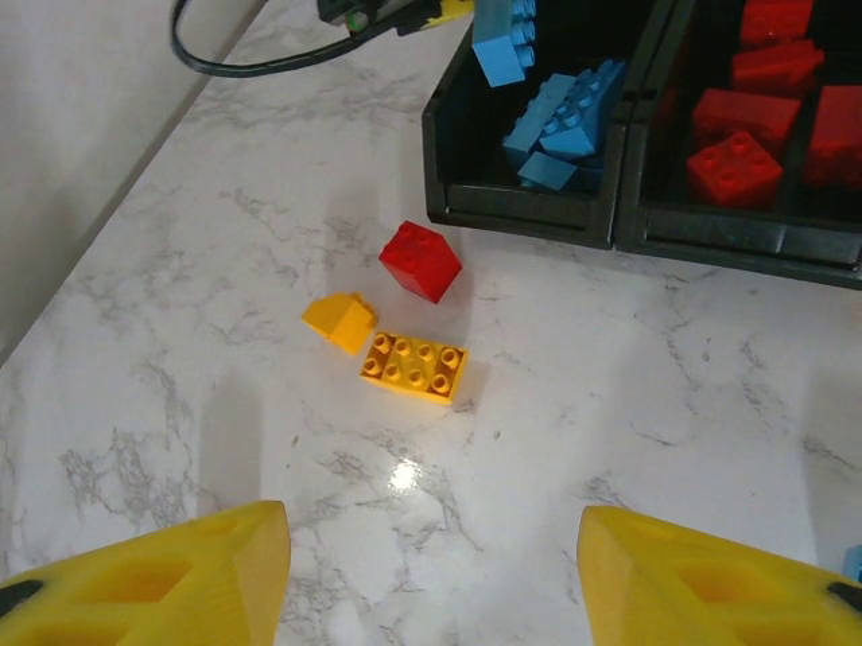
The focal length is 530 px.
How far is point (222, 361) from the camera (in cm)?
40.1
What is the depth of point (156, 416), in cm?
40.2
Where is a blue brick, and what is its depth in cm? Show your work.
Position in the image: (504, 30)
Endpoints: (473, 43), (529, 43)
Size in pixels = 529 - 473 = 56 px
True size ≈ 2.8 cm
Distance = focal length × true size / size in pixels = 530 × 2.8 / 56 = 26.5 cm
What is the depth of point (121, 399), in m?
0.426
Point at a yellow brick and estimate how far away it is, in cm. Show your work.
Position in the image: (406, 364)
Endpoints: (406, 393), (420, 340)
Size in pixels = √((420 - 406)² + (393 - 340)²) = 55 px
True size ≈ 3.3 cm
Distance = focal length × true size / size in pixels = 530 × 3.3 / 55 = 31.8 cm
